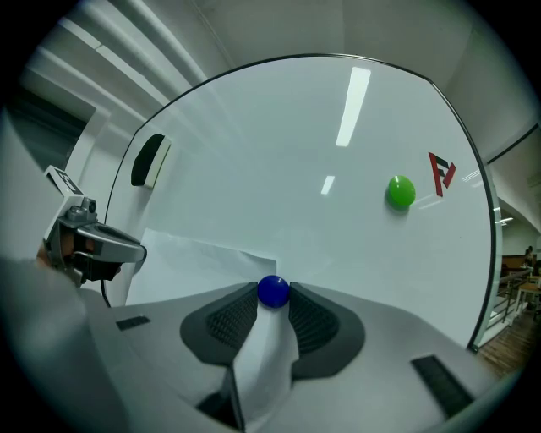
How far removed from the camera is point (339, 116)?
4.94 inches

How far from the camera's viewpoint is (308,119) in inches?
5.31

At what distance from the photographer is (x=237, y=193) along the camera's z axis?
0.139m

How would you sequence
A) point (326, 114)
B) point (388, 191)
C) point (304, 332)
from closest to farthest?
1. point (304, 332)
2. point (388, 191)
3. point (326, 114)

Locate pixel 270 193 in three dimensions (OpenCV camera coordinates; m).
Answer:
(-0.002, -0.024, 0.129)

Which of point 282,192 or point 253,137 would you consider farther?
point 253,137

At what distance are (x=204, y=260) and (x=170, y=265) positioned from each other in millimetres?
73

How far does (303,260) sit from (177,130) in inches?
13.85

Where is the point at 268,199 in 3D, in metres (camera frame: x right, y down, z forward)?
(-0.004, -0.018, 0.129)

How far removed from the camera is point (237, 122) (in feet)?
0.538

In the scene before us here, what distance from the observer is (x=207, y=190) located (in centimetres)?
15.2

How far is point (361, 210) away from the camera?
10.4cm

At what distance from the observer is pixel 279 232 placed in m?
0.120

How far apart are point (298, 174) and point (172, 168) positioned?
0.220 m

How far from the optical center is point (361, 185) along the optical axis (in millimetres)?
107

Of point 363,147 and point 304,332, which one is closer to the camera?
point 304,332

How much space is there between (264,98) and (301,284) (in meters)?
0.261

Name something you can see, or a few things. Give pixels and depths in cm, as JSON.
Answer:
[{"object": "sheet", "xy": [203, 262], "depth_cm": 13.5}, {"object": "round blue magnet", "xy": [274, 291], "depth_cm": 10.5}]
